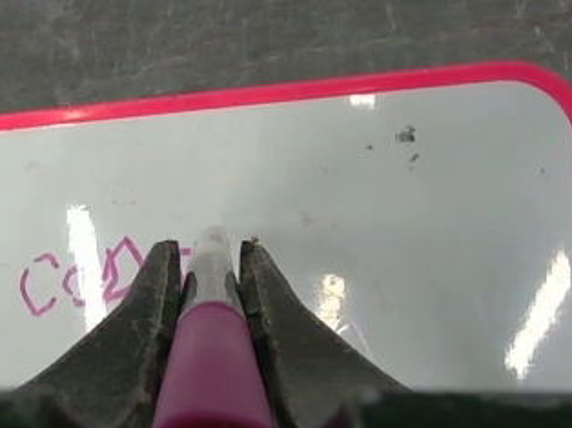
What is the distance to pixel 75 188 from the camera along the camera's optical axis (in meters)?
0.24

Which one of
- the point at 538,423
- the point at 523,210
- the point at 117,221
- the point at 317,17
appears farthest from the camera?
the point at 317,17

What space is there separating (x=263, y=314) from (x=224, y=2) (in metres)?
0.42

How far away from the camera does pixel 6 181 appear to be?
0.810ft

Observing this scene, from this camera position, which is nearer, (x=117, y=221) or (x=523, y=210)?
(x=523, y=210)

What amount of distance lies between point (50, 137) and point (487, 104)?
14.4 cm

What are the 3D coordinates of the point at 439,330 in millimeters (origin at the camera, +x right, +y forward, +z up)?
(48, 231, -36)

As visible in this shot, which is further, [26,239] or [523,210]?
[26,239]

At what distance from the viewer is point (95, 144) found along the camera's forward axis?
0.785 ft

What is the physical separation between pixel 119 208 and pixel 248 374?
0.17 m

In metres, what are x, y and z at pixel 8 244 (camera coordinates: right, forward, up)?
(-0.101, 0.251, -0.011)

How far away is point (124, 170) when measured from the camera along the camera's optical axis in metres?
0.24

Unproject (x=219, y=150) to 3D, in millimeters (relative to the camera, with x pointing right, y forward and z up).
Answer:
(-22, 233, 21)

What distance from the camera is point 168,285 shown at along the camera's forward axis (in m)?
0.12

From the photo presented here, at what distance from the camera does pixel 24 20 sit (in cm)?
53.4

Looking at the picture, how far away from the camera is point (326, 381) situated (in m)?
0.08

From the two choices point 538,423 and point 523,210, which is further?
point 523,210

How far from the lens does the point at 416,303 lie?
0.757ft

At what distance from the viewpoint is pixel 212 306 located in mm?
112

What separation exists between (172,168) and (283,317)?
0.460 ft

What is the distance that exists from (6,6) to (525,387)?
48.7 centimetres

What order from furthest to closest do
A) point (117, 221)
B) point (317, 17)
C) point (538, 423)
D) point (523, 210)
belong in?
point (317, 17) > point (117, 221) > point (523, 210) > point (538, 423)

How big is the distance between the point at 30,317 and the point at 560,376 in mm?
179
